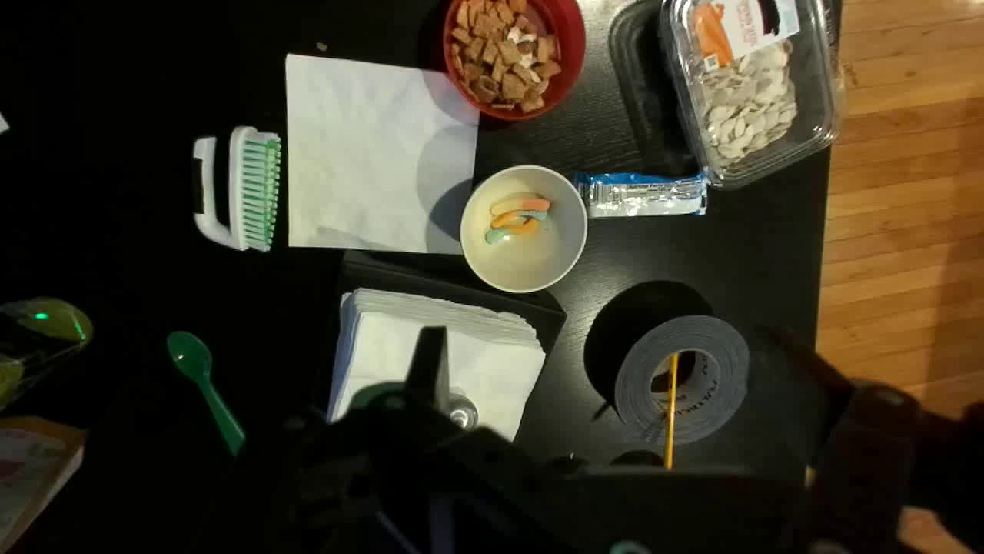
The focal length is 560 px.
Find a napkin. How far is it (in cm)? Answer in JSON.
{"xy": [380, 118], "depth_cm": 50.5}
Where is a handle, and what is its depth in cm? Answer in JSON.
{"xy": [213, 229], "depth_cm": 48.7}
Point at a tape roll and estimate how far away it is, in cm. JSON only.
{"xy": [712, 391], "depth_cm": 62.1}
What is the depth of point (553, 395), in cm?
62.4
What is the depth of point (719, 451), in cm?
68.7
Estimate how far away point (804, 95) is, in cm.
52.3
